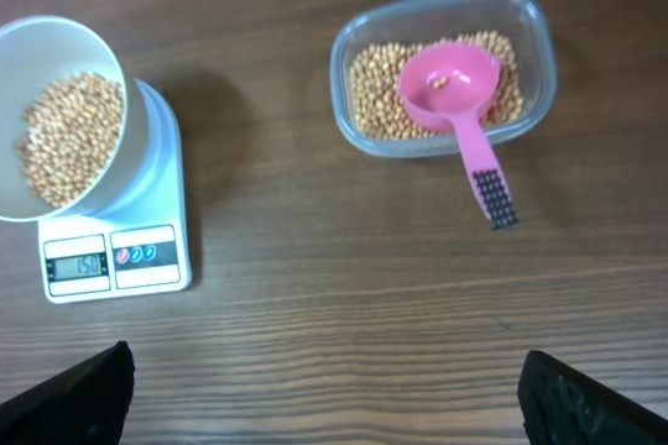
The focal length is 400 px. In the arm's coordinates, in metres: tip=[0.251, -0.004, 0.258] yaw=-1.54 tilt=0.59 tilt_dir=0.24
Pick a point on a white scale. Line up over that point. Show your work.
White scale: at (115, 251)
Spot straight below the gripper: (369, 305)
Gap right in the picture ≈ -0.239 m
Gap up in the picture ≈ 0.046 m
Picture right, in the arm's axes = (cos(yaw), sin(yaw)) = (cos(-1.54), sin(-1.54)) = (0.031, -1.000)
Picture up, in the arm's axes = (-sin(yaw), cos(yaw)) = (1.000, 0.031)
Move = gap right * picture right + gap up * picture up = -0.239 * (0.031, -1.000) + 0.046 * (1.000, 0.031) = (0.039, 0.240) m
Target = tip + move = (0.251, -0.004) + (0.039, 0.240) = (0.290, 0.236) m
Length of the move = sqrt(0.039^2 + 0.240^2) = 0.243 m
Lined up before moving (within 0.02 m)? 0.243 >= 0.02, so no
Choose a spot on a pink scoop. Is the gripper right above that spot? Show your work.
Pink scoop: at (464, 100)
Spot straight below the gripper: (369, 305)
Gap right in the picture ≈ 0.078 m
Gap up in the picture ≈ 0.163 m
Picture right, in the arm's axes = (cos(yaw), sin(yaw)) = (cos(-1.54), sin(-1.54)) = (0.031, -1.000)
Picture up, in the arm's axes = (-sin(yaw), cos(yaw)) = (1.000, 0.031)
Move = gap right * picture right + gap up * picture up = 0.078 * (0.031, -1.000) + 0.163 * (1.000, 0.031) = (0.165, -0.073) m
Target = tip + move = (0.251, -0.004) + (0.165, -0.073) = (0.416, -0.077) m
Length of the move = sqrt(0.165^2 + (-0.073)^2) = 0.180 m
Lined up (within 0.02 m)? 0.180 >= 0.02, so no
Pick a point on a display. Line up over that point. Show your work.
Display: at (79, 266)
Spot straight below the gripper: (369, 305)
Gap right in the picture ≈ -0.277 m
Gap up in the picture ≈ 0.033 m
Picture right, in the arm's axes = (cos(yaw), sin(yaw)) = (cos(-1.54), sin(-1.54)) = (0.031, -1.000)
Picture up, in the arm's axes = (-sin(yaw), cos(yaw)) = (1.000, 0.031)
Move = gap right * picture right + gap up * picture up = -0.277 * (0.031, -1.000) + 0.033 * (1.000, 0.031) = (0.024, 0.278) m
Target = tip + move = (0.251, -0.004) + (0.024, 0.278) = (0.275, 0.274) m
Length of the move = sqrt(0.024^2 + 0.278^2) = 0.279 m
Lined up before moving (within 0.02 m)? 0.279 >= 0.02, so no
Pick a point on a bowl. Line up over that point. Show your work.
Bowl: at (412, 20)
Spot straight below the gripper: (369, 305)
Gap right in the picture ≈ 0.038 m
Gap up in the picture ≈ 0.225 m
Picture right, in the arm's axes = (cos(yaw), sin(yaw)) = (cos(-1.54), sin(-1.54)) = (0.031, -1.000)
Picture up, in the arm's axes = (-sin(yaw), cos(yaw)) = (1.000, 0.031)
Move = gap right * picture right + gap up * picture up = 0.038 * (0.031, -1.000) + 0.225 * (1.000, 0.031) = (0.226, -0.031) m
Target = tip + move = (0.251, -0.004) + (0.226, -0.031) = (0.477, -0.035) m
Length of the move = sqrt(0.226^2 + (-0.031)^2) = 0.228 m
Lined up before moving (within 0.02 m)? 0.228 >= 0.02, so no
